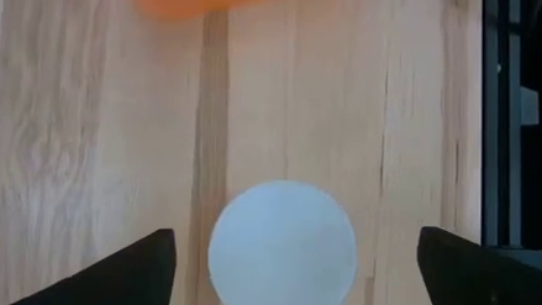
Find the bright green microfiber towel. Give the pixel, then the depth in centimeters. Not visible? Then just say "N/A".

N/A

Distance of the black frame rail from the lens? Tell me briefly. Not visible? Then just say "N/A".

Close to 21.6 centimeters.

